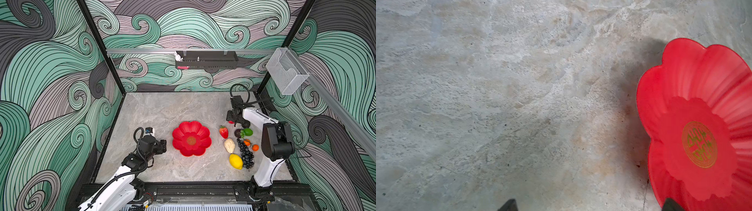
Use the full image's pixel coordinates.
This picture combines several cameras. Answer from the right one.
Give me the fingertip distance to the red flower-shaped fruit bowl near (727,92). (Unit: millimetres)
286 millimeters
